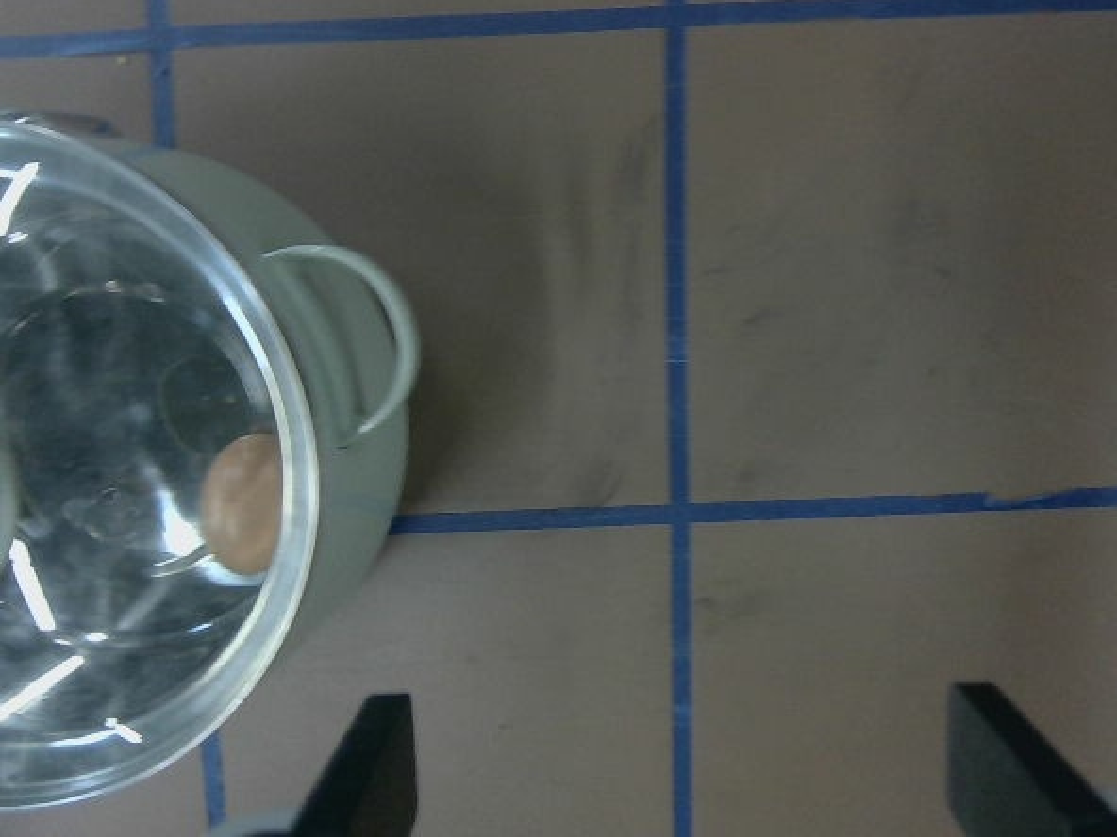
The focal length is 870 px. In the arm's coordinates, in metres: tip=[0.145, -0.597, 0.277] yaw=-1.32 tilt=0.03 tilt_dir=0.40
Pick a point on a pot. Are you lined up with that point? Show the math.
Pot: at (208, 364)
Where the gripper would land: (637, 469)
Error right in the picture ≈ -0.191 m
Error up in the picture ≈ 0.056 m
Picture right, in the arm's axes = (cos(yaw), sin(yaw)) = (cos(-1.32), sin(-1.32)) = (0.248, -0.969)
Picture up, in the arm's axes = (-sin(yaw), cos(yaw)) = (0.969, 0.248)
Move = error right × picture right + error up × picture up = -0.191 × (0.248, -0.969) + 0.056 × (0.969, 0.248) = (0.007, 0.199) m
New position = tip + move = (0.145, -0.597) + (0.007, 0.199) = (0.152, -0.398) m
Length of the move = √(0.007² + 0.199²) = 0.199 m
Lined up (within 0.02 m)? 0.199 ≥ 0.02, so no
